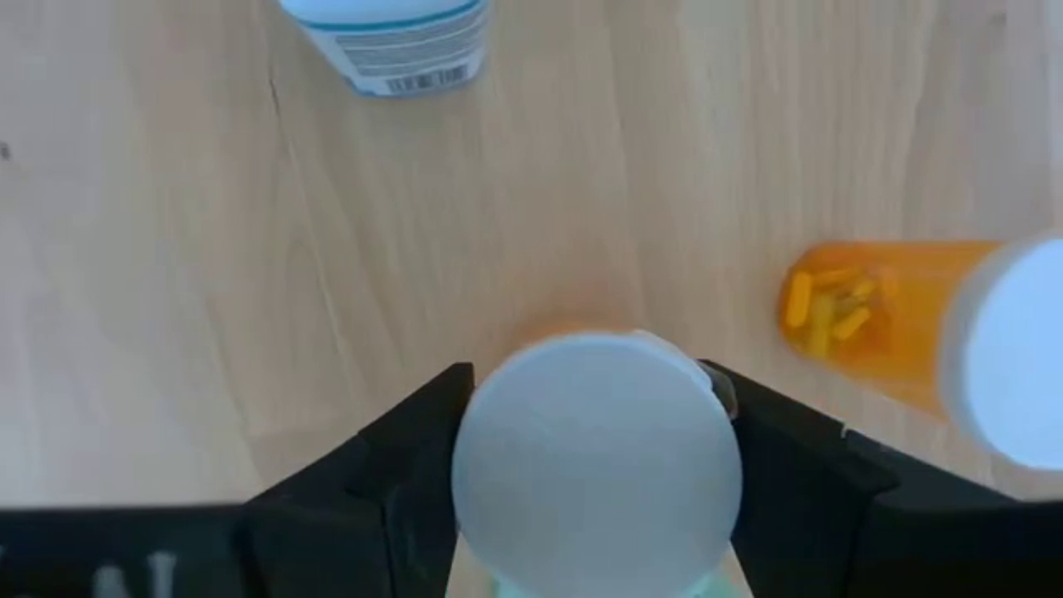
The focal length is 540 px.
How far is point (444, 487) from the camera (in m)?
0.082
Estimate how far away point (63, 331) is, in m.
0.183
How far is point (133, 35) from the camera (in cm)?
17.3
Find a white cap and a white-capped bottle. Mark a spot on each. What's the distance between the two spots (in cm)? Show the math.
White cap: at (595, 480), depth: about 8.3 cm
White-capped bottle: at (401, 44), depth: about 9.9 cm
Offset in the image plane: about 8.2 cm
Depth offset = 9.9 - 8.3 = 1.6 cm
Total distance = sqrt(offset in the image plane^2 + depth offset^2) = sqrt(8.2^2 + 1.6^2) = 8.4 cm
